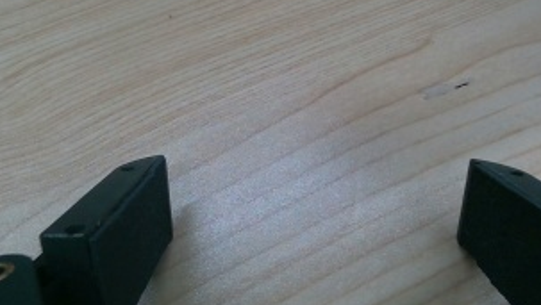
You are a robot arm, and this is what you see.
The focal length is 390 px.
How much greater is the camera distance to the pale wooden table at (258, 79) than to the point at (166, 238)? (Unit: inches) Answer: 1.1 inches
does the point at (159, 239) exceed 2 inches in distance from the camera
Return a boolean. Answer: true
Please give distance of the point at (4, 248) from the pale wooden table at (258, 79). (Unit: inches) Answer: 3.4 inches
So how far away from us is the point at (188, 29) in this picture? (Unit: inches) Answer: 5.5 inches
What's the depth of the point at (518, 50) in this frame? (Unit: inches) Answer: 5.3 inches
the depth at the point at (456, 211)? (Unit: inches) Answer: 4.2 inches
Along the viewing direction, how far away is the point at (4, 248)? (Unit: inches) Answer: 4.0 inches
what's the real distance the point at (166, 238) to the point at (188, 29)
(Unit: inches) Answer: 3.0 inches
